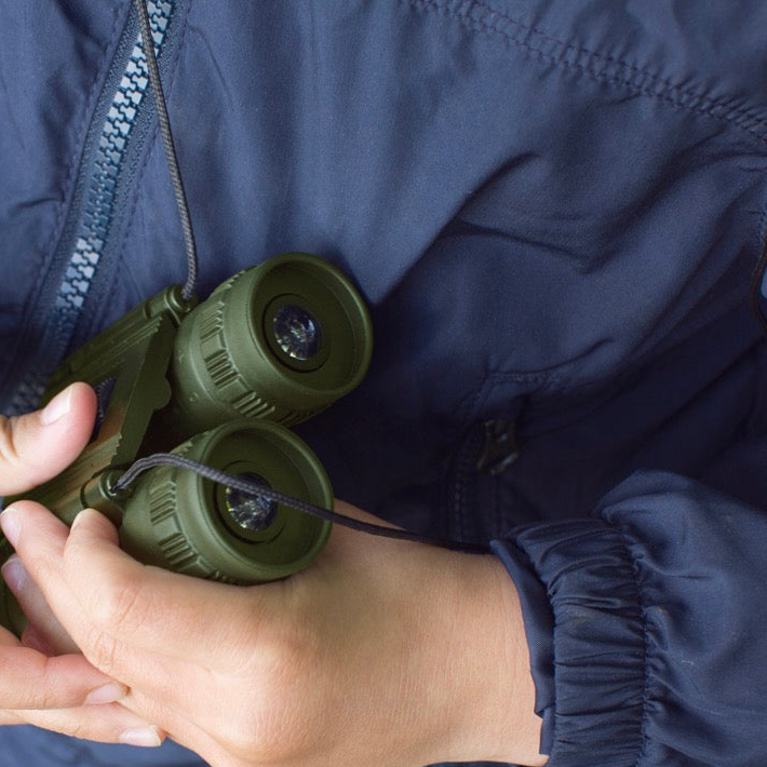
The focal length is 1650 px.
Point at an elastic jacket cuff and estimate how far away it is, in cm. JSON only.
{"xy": [582, 647], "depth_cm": 35.0}
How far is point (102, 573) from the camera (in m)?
0.345
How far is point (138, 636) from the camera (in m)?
0.348
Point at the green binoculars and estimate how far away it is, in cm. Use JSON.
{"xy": [212, 424], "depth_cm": 36.8}
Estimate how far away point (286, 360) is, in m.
0.355
